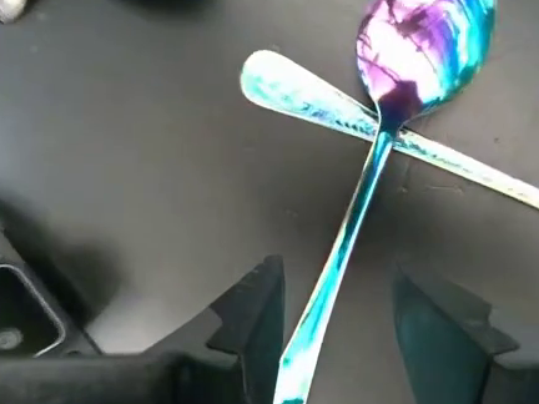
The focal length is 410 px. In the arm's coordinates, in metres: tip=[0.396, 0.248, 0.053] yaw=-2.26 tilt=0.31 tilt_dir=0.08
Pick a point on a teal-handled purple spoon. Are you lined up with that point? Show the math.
Teal-handled purple spoon: at (384, 147)
Spot straight below the gripper: (358, 237)
Offset right in the picture ≈ 0.008 m
Offset up in the picture ≈ 0.035 m
Picture right, in the arm's axes = (cos(yaw), sin(yaw)) = (cos(-2.26), sin(-2.26)) = (-0.636, -0.772)
Picture up, in the arm's axes = (-sin(yaw), cos(yaw)) = (0.772, -0.636)
Move = offset right × picture right + offset up × picture up = 0.008 × (-0.636, -0.772) + 0.035 × (0.772, -0.636) = (0.022, -0.028) m
Target = tip + move = (0.396, 0.248) + (0.022, -0.028) = (0.418, 0.220) m
Distance to move = √(0.022² + (-0.028)²) = 0.036 m
Lined up (within 0.02 m)? 0.036 ≥ 0.02, so no
